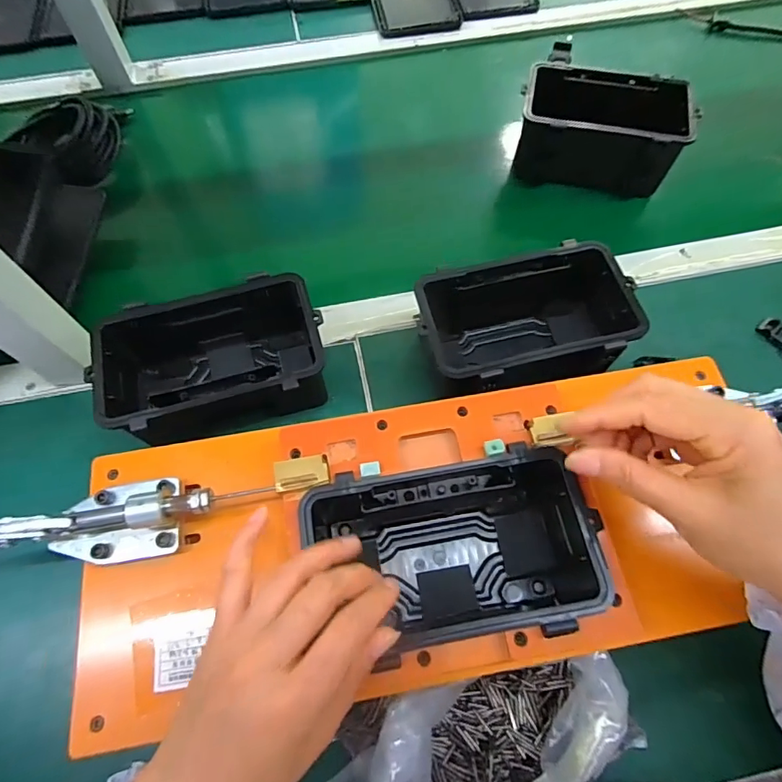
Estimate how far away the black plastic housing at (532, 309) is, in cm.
43.2
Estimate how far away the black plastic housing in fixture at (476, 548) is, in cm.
32.4
